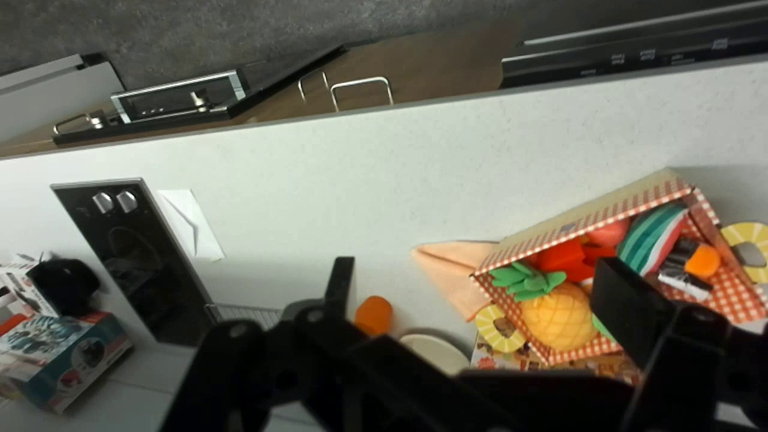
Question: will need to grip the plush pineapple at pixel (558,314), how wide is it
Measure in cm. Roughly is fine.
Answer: 8 cm

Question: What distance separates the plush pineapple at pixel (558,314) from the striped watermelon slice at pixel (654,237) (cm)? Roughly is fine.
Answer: 14 cm

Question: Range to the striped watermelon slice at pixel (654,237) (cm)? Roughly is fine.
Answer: 49 cm

